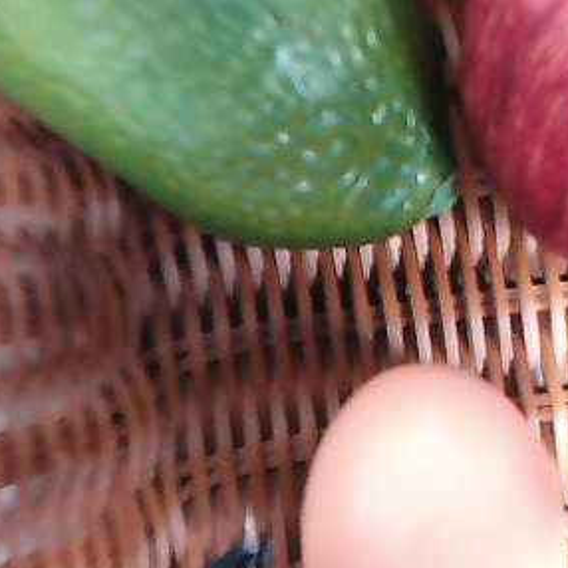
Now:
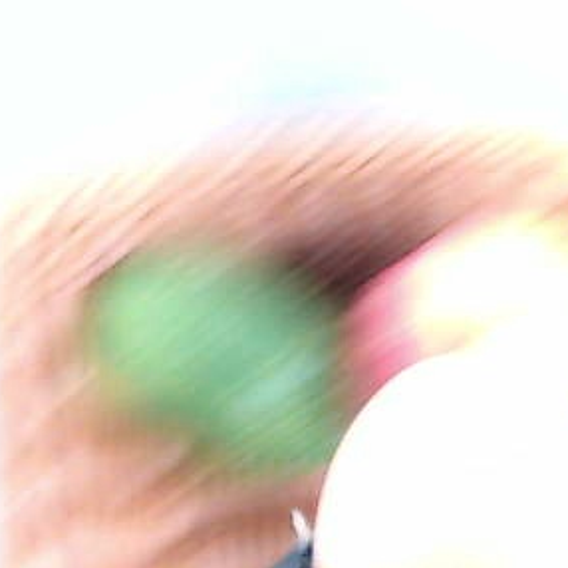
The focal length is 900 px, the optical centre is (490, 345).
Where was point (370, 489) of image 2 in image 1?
moved
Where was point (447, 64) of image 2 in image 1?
out of view
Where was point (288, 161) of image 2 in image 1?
out of view
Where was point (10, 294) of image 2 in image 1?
out of view
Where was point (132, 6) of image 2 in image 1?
out of view
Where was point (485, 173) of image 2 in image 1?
out of view
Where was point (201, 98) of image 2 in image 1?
out of view
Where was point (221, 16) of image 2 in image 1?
out of view
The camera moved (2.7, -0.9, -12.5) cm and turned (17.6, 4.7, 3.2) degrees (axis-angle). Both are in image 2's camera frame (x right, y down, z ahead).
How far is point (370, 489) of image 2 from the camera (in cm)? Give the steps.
Match in image 1: it moved, so can't triangulate
Depth ~ 10.6 cm
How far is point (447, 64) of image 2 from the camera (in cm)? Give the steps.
Match in image 1: out of view, so can't triangulate
Depth ~ 35.7 cm
